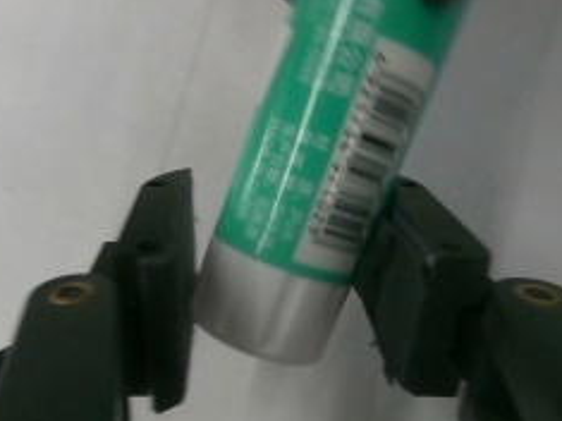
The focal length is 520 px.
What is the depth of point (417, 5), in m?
0.066
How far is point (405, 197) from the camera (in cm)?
8.4
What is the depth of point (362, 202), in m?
0.074
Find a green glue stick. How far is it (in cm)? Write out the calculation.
Pixel: (333, 130)
Opposite edges: (249, 134), (387, 187)
Size in pixels = sqrt((387 - 249)^2 + (187 - 134)^2) = 148 px
Physical size: about 2.1 cm
Depth = focal length * physical size / size in pixels = 520 * 2.1 / 148 = 7.4 cm
